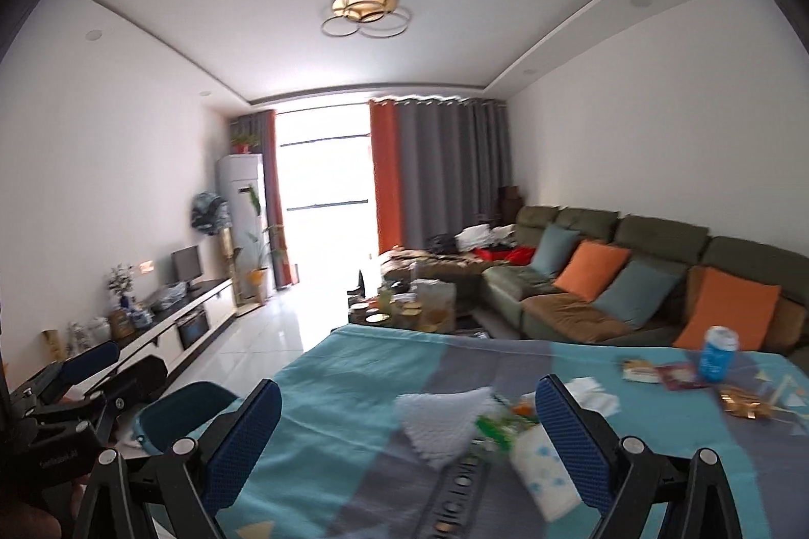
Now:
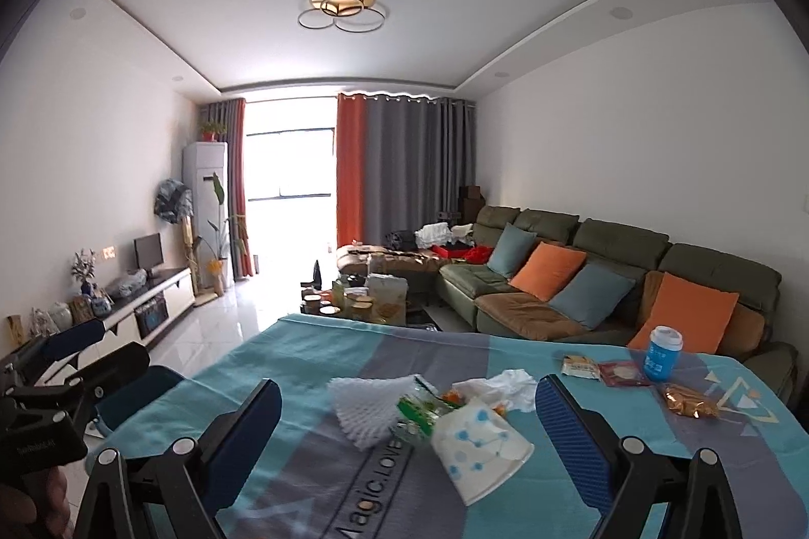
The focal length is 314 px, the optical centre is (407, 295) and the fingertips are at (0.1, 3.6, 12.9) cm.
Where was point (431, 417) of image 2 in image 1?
[508, 432]
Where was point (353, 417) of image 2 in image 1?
[425, 436]
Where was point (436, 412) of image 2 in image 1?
[513, 427]
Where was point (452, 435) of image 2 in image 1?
[533, 452]
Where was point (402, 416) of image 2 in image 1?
[479, 433]
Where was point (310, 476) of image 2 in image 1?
[383, 499]
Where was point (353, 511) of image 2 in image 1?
[431, 534]
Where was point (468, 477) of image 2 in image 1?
[550, 493]
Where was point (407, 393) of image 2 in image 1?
[482, 409]
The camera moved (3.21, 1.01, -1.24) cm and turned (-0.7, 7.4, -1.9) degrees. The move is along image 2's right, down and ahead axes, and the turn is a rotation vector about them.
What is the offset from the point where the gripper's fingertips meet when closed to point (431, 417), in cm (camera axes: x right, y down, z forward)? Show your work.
Match in image 1: (508, 432)
Lens distortion: too large to triangulate
Depth by eye ≈ 26.3 cm
Right of the camera ≈ 2.2 cm
Down from the camera ≈ 10.8 cm
Offset = (right, down, depth) - fingertips = (2.2, 10.8, 26.3) - (0.1, 3.6, 12.9) = (2.1, 7.2, 13.4) cm
Between the fingers? no
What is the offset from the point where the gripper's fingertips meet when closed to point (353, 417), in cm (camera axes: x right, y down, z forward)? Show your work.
Match in image 1: (425, 436)
Lens distortion: too large to triangulate
Depth by eye ≈ 30.4 cm
Right of the camera ≈ -5.6 cm
Down from the camera ≈ 12.7 cm
Offset = (right, down, depth) - fingertips = (-5.6, 12.7, 30.4) - (0.1, 3.6, 12.9) = (-5.7, 9.1, 17.5) cm
Between the fingers? no
